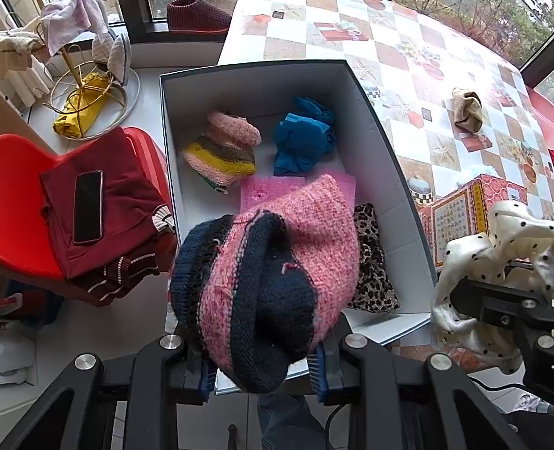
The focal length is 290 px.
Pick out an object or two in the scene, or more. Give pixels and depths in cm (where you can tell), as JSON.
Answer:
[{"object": "red chair", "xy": [2, 200]}, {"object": "gold rack", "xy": [80, 81], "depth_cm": 74.1}, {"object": "dotted cloth", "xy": [499, 264], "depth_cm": 10.4}, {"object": "white box", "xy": [381, 148], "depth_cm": 26.6}, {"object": "phone", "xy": [87, 206], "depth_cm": 51.4}]

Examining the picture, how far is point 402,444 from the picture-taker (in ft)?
0.142

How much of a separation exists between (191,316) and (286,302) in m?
0.026

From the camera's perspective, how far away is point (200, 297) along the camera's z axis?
7.2cm

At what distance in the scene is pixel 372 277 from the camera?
28.8 centimetres

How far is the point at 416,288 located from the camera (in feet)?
0.831

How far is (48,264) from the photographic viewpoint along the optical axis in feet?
1.399

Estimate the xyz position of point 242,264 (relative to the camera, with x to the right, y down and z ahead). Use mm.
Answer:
(-9, 10, 71)

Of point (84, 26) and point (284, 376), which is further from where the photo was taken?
point (84, 26)

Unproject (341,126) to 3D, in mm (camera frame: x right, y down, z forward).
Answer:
(79, -118, 329)

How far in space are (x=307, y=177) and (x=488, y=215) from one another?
0.787ft

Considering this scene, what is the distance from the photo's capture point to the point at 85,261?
473 mm

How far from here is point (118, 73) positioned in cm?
79.7

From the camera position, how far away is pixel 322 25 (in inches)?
16.65

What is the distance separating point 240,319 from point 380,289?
25.1cm

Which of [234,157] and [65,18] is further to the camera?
[65,18]

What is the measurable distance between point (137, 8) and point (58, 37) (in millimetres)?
398

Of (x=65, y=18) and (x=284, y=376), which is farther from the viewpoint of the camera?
(x=65, y=18)
